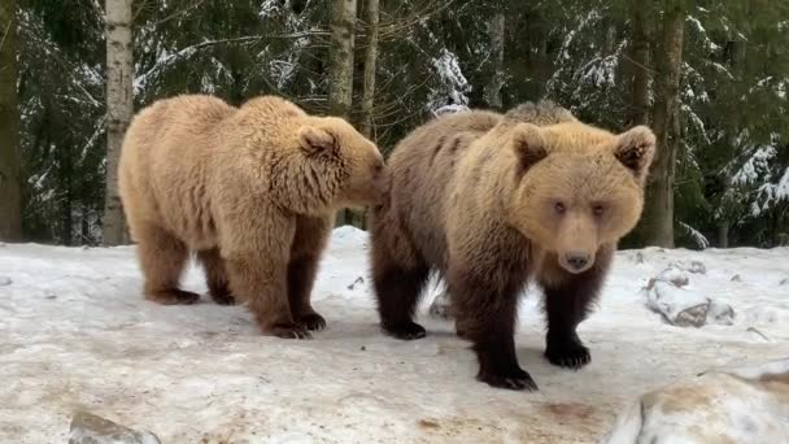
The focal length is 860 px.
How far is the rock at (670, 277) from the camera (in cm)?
725.0
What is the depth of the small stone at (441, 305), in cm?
629.7
